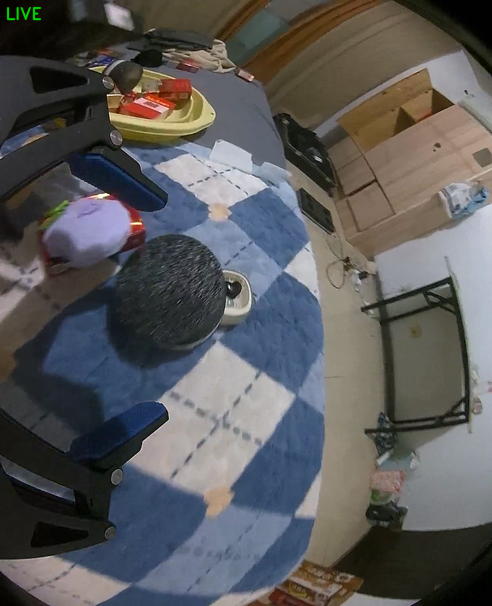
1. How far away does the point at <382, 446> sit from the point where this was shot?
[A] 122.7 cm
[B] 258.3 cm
[A]
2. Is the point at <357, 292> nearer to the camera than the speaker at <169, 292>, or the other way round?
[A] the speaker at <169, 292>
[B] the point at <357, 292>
[A]
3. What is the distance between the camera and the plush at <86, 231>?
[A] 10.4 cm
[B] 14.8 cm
[B]
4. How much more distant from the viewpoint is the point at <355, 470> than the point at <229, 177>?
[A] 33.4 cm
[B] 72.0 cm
[B]
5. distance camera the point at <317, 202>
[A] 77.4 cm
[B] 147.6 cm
[B]
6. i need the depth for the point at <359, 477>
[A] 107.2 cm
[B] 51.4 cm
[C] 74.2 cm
[A]
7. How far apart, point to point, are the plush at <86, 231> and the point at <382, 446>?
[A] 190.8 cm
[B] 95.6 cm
[A]
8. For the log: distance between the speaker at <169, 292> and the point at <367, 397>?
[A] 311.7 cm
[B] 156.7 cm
[B]
